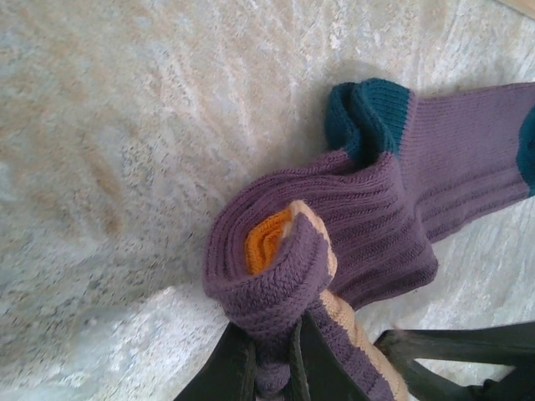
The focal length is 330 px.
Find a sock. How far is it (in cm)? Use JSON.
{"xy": [389, 194], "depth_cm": 12.1}
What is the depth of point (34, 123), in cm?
7.8
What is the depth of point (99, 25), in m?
0.080
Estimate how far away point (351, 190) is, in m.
0.115
